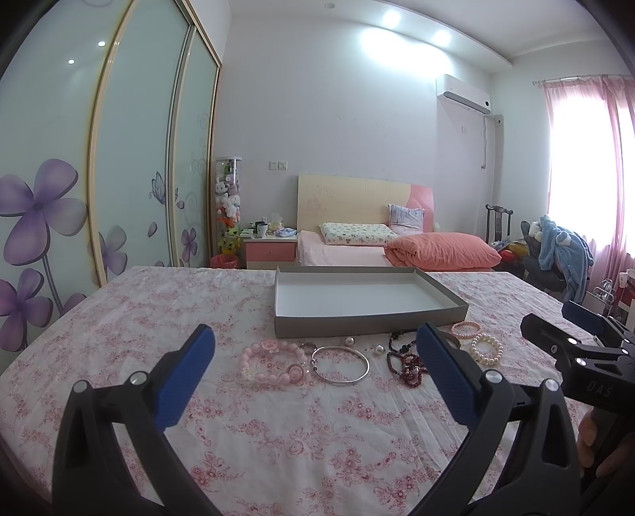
How far is pixel (260, 374) from pixel (508, 228)?
[a] 831 centimetres [b] 509 centimetres [c] 312 centimetres [d] 1354 centimetres
c
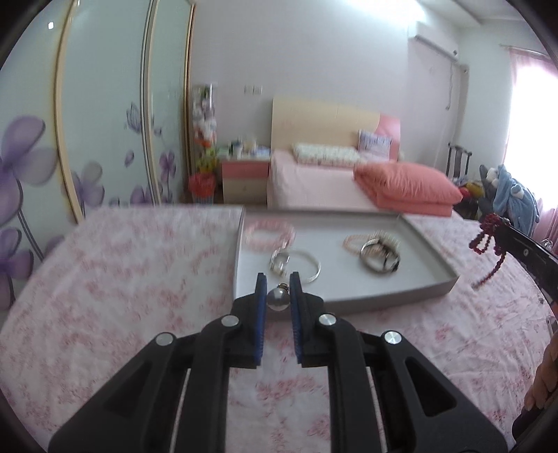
How far is pixel (158, 70) from pixel (234, 178)?
[a] 427 centimetres [b] 122 centimetres [c] 229 centimetres [d] 799 centimetres
b
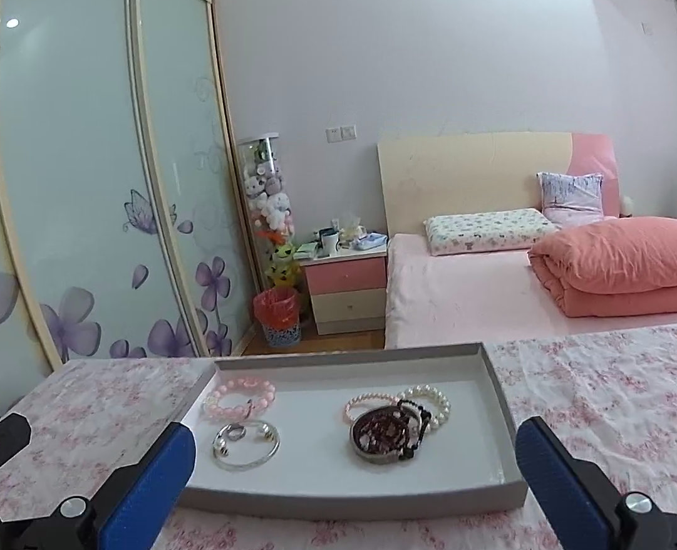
How far is pixel (570, 393) from pixel (487, 160)?
[a] 198 centimetres [b] 417 centimetres
a
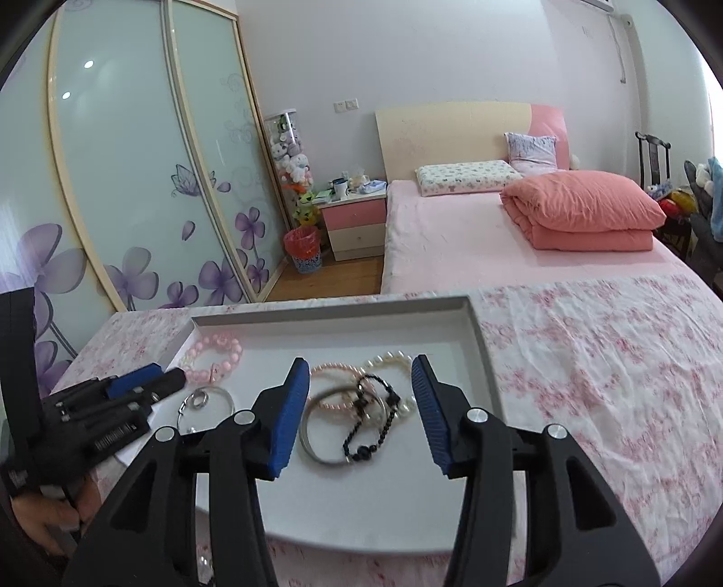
How far is pixel (398, 123) from pixel (313, 355)?
[a] 853 centimetres [b] 1795 centimetres [c] 192 centimetres [d] 405 centimetres
c
